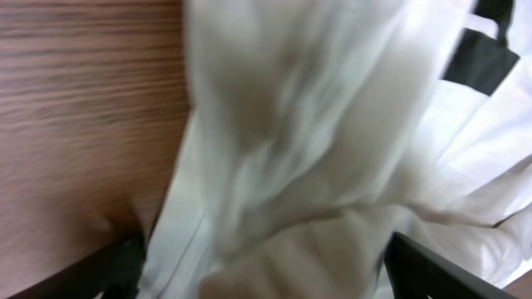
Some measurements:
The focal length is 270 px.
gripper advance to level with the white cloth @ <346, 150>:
39 millimeters
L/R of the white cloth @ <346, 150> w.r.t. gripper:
right
